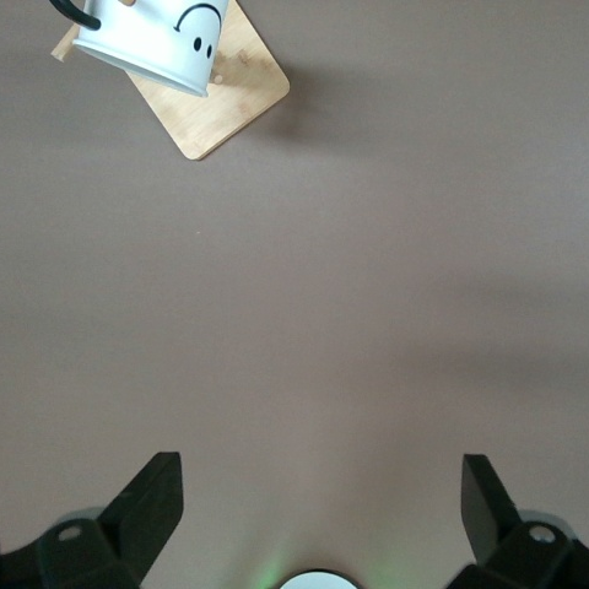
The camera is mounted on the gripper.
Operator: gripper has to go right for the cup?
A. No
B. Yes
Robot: A
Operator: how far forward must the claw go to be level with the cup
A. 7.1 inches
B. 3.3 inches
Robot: A
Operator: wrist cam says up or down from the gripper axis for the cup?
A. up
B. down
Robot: A
